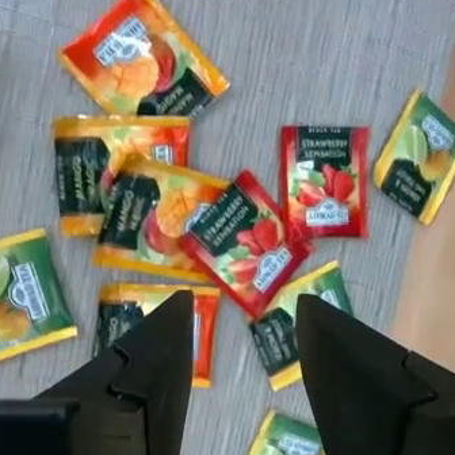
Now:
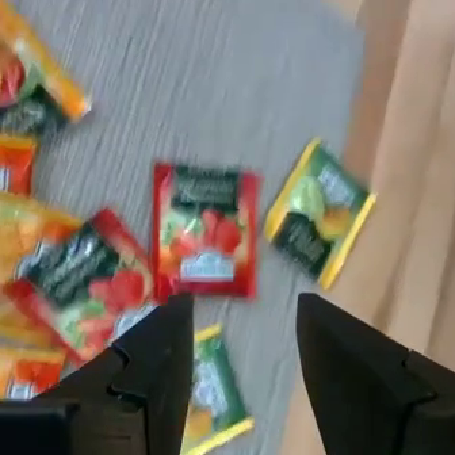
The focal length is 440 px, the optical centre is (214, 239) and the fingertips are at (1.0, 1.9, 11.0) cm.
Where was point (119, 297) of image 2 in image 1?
[259, 242]
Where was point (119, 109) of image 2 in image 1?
[250, 81]
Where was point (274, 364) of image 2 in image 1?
[380, 294]
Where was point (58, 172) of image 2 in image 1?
[206, 143]
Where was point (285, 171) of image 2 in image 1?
[391, 121]
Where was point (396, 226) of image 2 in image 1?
out of view
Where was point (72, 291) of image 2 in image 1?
[225, 240]
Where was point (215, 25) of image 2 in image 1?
out of view
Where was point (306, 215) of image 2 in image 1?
[411, 161]
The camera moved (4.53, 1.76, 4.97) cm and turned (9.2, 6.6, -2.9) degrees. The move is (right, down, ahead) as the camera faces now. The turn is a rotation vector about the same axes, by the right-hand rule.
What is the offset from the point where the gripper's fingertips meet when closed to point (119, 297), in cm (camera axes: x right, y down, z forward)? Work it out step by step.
Match in image 1: (259, 242)
Lens distortion: small
Corrected for the turn = (259, 242) rotated by (-9.2, -6.6, 2.9) degrees = (206, 314)
Shift in x = 206 - 119 = 87 px
Pixels from centre = 206 - 214 = -8 px
Depth = (focal length * move right - pixels from centre * move ahead) / shift = (440 * 4.53 - (-8) * 4.97) / 87 = (1993.2 - (-39.76)) / 87 = 2032.96 / 87 = 23.4 cm
Right of the camera = (x - centre x) * depth / focal length = (119 - 214) * 23.4 / 440 = -5.1 cm
Down from the camera = (y - centre y) * depth / focal length = (297 - 239) * 23.4 / 440 = 3.1 cm
From the fingertips = (right, down, depth) - fingertips = (-5.1, 3.1, 23.4) - (1.0, 1.9, 11.0) = (-6.1, 1.2, 12.4) cm
If I closed now, would that point be between the fingertips? no
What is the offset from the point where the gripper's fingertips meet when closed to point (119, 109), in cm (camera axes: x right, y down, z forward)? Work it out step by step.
Match in image 1: (250, 81)
Lens distortion: small
Corrected for the turn = (250, 81) rotated by (-9.2, -6.6, 2.9) degrees = (205, 158)
Shift in x = 205 - 119 = 86 px
Pixels from centre = 205 - 214 = -9 px
Depth = (focal length * move right - pixels from centre * move ahead) / shift = (440 * 4.53 - (-9) * 4.97) / 86 = (1993.2 - (-44.73)) / 86 = 2037.93 / 86 = 23.7 cm
Right of the camera = (x - centre x) * depth / focal length = (119 - 214) * 23.7 / 440 = -5.1 cm
Down from the camera = (y - centre y) * depth / focal length = (109 - 239) * 23.7 / 440 = -7.0 cm
From the fingertips = (right, down, depth) - fingertips = (-5.1, -7.0, 23.7) - (1.0, 1.9, 11.0) = (-6.1, -8.9, 12.7) cm
If I closed now, would that point be between the fingertips? no
